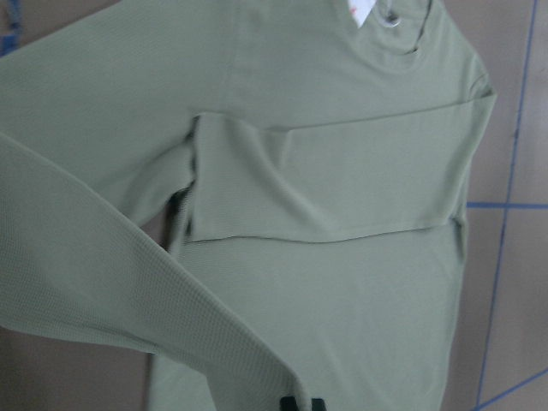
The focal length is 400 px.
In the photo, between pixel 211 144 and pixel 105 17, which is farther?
pixel 211 144

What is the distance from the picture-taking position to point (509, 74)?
76.1 centimetres

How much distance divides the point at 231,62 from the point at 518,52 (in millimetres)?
662

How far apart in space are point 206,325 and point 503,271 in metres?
0.810

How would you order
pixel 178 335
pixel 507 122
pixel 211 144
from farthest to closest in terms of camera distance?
pixel 507 122, pixel 211 144, pixel 178 335

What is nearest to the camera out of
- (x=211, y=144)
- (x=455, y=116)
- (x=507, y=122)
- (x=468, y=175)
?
(x=211, y=144)

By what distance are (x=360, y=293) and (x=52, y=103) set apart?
0.425 metres

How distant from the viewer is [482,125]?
26.45 inches

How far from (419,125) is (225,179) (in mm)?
330

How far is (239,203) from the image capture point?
0.412 meters

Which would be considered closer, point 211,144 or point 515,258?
point 211,144

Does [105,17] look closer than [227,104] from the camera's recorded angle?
Yes

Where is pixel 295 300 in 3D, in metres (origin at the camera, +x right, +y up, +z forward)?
(0.026, -0.112, 0.479)

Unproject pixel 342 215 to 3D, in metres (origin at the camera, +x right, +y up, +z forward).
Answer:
(0.087, -0.009, 0.506)

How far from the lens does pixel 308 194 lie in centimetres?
46.6

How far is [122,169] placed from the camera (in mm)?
345

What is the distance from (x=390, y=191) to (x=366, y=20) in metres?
0.224

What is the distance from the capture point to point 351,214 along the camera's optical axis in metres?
0.516

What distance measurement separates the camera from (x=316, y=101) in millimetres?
464

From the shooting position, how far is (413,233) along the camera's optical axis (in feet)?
1.988

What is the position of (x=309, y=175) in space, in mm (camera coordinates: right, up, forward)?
(41, 38, 466)

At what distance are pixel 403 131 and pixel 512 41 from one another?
0.393m

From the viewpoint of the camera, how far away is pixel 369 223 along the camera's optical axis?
53.8cm
